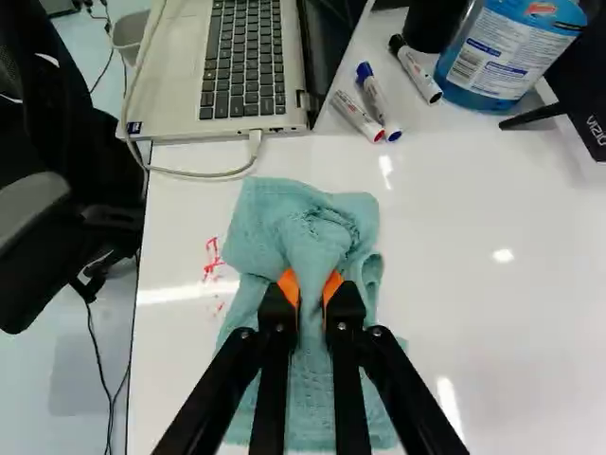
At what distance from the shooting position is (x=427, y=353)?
19.4 centimetres

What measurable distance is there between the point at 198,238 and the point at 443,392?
10.20 inches

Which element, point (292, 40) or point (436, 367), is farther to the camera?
point (292, 40)

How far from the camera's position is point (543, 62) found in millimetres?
220

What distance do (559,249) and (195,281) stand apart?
0.36 metres

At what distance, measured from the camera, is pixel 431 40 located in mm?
303

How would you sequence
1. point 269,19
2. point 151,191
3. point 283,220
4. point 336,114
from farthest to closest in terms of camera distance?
point 269,19, point 336,114, point 151,191, point 283,220

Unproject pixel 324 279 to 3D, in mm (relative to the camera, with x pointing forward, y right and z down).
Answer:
(144, 8, 27)

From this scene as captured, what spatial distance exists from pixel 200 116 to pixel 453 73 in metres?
0.30

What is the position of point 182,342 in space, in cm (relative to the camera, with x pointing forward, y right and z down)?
(19.2, -11.1, 9.0)

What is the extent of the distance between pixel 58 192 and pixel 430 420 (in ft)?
1.61

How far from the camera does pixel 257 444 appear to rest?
78mm

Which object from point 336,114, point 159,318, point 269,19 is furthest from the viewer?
point 269,19

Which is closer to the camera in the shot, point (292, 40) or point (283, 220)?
point (283, 220)

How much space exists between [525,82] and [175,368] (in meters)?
0.45

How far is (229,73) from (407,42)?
256 millimetres

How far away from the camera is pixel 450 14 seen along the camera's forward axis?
0.27 metres

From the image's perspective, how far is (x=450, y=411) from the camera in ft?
0.59

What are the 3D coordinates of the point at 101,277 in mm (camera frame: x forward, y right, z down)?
(585, -552, 106)

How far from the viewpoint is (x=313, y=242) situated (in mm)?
158

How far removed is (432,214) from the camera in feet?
0.78

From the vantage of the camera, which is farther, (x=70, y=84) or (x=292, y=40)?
(x=70, y=84)

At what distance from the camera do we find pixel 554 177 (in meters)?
0.26
